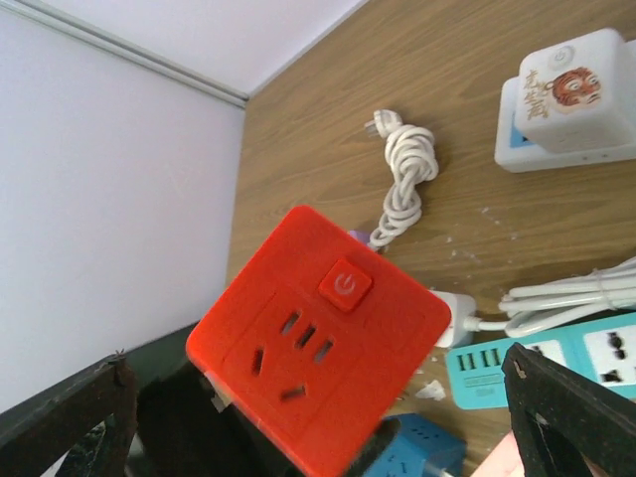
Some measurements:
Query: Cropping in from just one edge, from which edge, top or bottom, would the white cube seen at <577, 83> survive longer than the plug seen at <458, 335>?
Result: Bottom
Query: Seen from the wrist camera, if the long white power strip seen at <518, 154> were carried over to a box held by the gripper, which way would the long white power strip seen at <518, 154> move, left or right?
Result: Left
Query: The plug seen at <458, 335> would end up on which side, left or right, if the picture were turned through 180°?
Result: Left
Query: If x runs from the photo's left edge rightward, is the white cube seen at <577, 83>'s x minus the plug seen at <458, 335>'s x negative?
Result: No
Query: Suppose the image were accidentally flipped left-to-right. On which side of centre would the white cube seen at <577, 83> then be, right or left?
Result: Left
